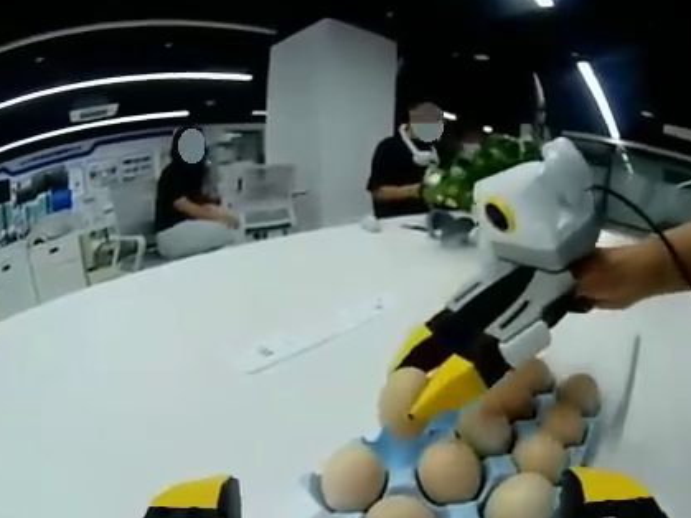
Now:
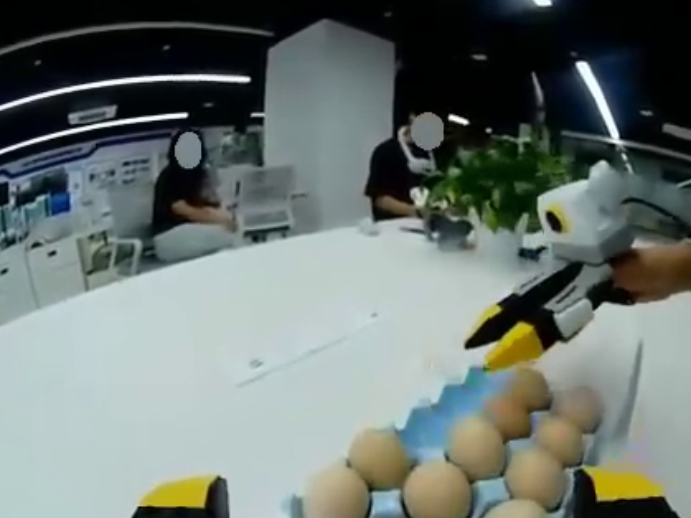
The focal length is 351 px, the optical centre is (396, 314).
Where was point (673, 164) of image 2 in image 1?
[674, 165]
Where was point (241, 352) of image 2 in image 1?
[246, 345]
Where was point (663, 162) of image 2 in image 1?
[664, 163]
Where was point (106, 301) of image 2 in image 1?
[108, 296]
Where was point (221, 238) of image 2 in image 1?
[223, 235]
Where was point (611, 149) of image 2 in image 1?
[611, 149]
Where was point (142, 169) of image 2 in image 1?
[144, 166]
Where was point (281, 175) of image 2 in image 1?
[282, 173]
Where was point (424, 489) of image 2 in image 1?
[436, 466]
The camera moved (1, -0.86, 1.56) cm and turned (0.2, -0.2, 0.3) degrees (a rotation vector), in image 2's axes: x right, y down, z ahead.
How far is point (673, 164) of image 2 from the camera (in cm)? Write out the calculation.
Same point in image 1: (674, 165)
Lens distortion: too large to triangulate
Estimated depth ≈ 331.6 cm
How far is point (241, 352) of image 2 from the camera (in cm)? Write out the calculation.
Same point in image 1: (246, 345)
Lens distortion: too large to triangulate
Estimated depth ≈ 41.1 cm
